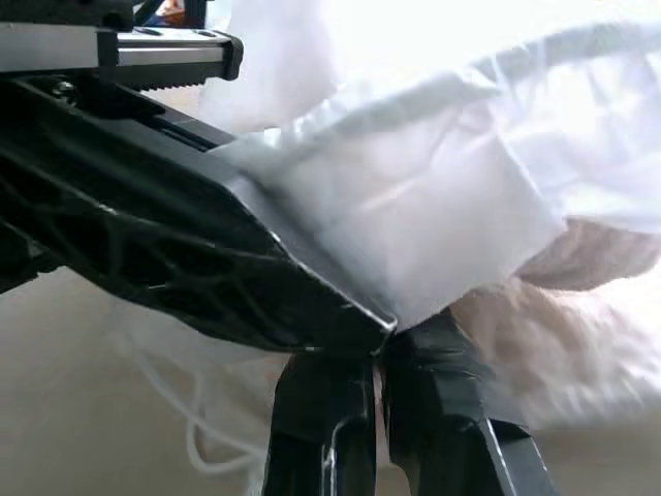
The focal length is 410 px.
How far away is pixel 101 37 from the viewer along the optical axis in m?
0.073

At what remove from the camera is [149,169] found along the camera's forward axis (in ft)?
0.198

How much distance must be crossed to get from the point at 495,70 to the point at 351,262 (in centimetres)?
3.6

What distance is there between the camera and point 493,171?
0.062m

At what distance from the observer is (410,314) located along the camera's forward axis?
7.1 cm

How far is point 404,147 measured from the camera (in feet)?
0.211

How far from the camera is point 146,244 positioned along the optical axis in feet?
0.198

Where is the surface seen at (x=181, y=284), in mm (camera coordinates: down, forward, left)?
(6, 62, 22)

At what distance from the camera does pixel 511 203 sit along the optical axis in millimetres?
63

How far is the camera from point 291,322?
0.201 feet

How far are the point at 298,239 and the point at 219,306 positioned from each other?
0.016m

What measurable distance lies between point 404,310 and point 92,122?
0.193 feet

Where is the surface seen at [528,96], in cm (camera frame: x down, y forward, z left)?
(-2.4, 6.3, -3.1)

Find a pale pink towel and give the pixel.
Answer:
(578,295)

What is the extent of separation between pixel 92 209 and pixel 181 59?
62 mm
